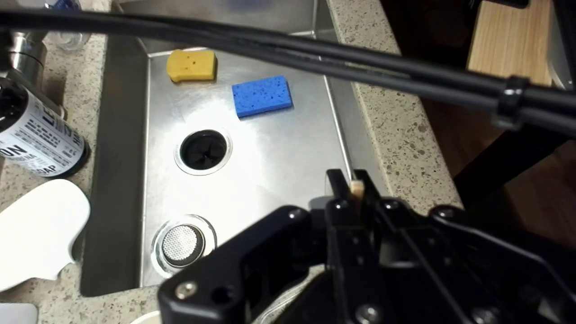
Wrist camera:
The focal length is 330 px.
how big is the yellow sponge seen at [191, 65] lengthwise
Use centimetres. 10.3
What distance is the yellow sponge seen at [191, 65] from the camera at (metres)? 0.698
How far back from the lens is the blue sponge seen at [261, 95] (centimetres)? 66.7
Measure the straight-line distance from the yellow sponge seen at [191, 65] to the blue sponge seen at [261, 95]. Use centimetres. 16.9
